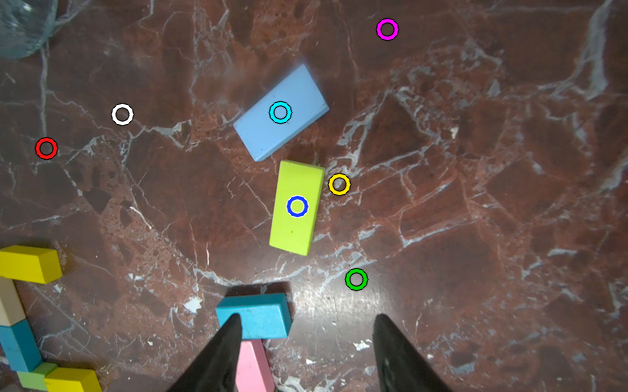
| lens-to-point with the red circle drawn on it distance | 21.1 centimetres |
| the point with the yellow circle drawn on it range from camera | 16.2 centimetres |
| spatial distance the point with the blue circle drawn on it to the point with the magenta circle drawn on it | 12.0 centimetres |
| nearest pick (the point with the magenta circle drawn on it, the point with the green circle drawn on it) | The point with the magenta circle drawn on it |
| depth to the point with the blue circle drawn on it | 15.6 centimetres |
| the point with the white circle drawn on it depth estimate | 18.7 centimetres |
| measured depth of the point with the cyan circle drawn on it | 14.5 centimetres |
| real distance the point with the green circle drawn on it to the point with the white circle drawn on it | 23.2 centimetres |
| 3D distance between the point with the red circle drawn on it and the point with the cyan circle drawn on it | 24.1 centimetres |
